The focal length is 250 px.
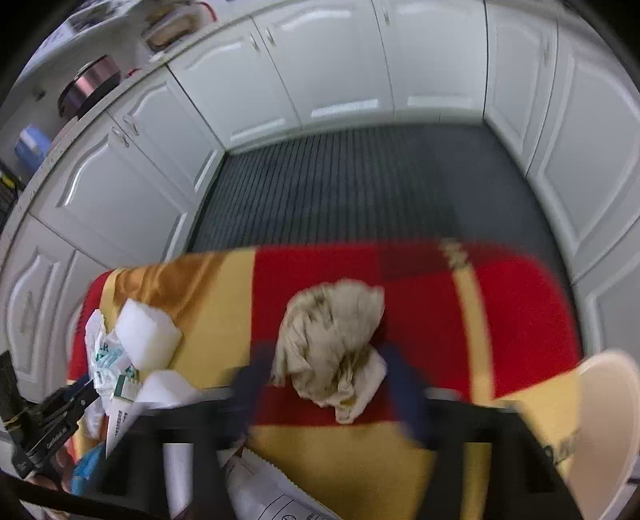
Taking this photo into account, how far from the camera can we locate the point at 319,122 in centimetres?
102.7

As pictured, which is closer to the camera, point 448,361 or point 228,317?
point 448,361

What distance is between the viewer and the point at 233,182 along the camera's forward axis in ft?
3.615

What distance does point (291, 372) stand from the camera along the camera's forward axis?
0.102m

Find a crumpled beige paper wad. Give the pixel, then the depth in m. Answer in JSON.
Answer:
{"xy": [332, 336], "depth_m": 0.100}

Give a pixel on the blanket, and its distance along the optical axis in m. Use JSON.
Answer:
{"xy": [520, 320], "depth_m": 0.108}

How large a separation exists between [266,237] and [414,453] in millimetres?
866

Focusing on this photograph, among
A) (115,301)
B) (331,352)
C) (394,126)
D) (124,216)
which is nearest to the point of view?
(331,352)

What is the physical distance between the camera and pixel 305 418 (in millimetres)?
121

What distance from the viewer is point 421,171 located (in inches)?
32.55

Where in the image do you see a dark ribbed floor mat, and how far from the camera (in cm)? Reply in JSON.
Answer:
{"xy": [360, 188], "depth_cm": 86.4}

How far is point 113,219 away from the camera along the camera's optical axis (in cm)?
57.0

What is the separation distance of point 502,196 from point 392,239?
47.9 centimetres

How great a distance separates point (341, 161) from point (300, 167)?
183 millimetres

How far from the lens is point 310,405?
0.123 m

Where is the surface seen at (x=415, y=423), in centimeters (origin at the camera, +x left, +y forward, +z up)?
(-3.1, 6.8, -4.6)

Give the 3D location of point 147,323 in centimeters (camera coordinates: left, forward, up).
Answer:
(12.5, 14.3, -2.8)

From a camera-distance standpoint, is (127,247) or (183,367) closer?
(183,367)

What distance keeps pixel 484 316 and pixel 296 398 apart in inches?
4.50

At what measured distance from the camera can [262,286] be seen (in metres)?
0.164
